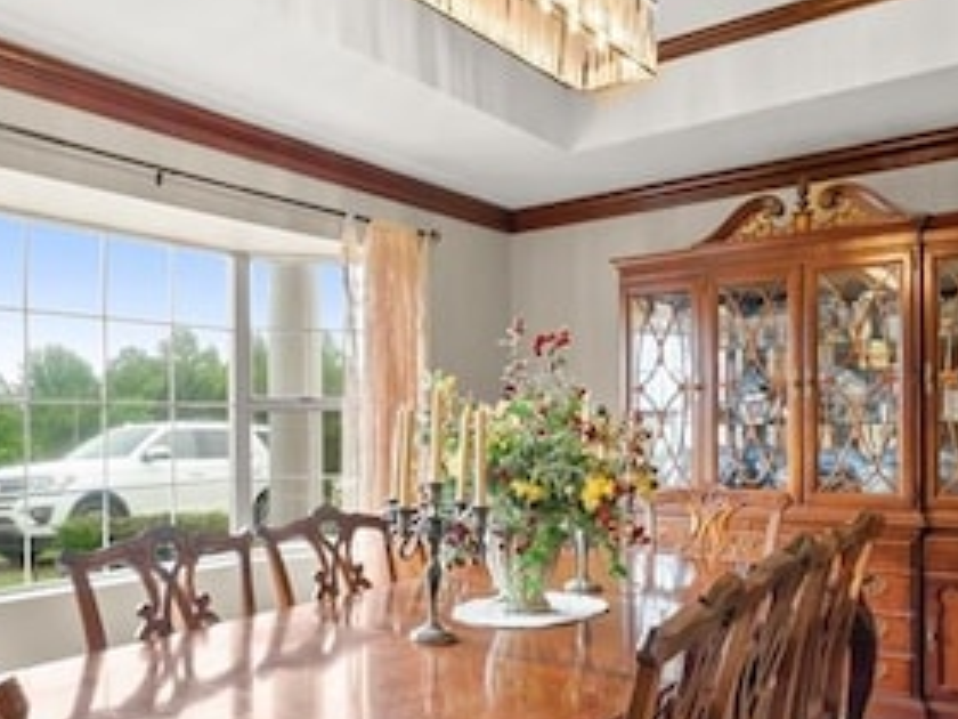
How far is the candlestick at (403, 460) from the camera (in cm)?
218.7
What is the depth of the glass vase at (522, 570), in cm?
230.3
